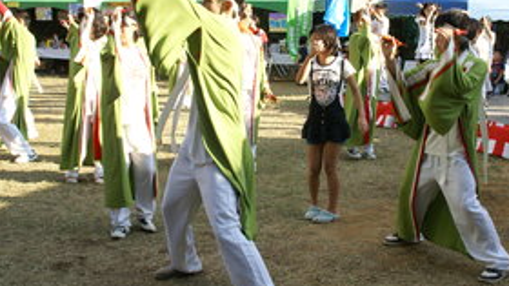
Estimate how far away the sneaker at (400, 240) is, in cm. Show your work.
Opposite edges: (383, 242), (418, 242)
Real size across the view ≈ 23.4 cm
Size in pixels = 418 - 383 = 35 px
Focal length ≈ 730 px
Depth = focal length * real size / size in pixels = 730 * 23.4 / 35 = 488.1 cm
